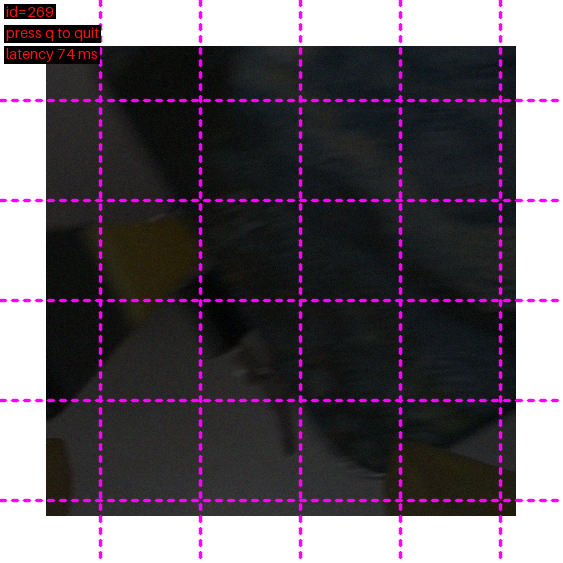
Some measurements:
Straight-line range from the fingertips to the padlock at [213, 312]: nine centimetres.
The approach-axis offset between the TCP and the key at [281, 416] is ten centimetres.
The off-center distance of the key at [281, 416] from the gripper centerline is two centimetres right.
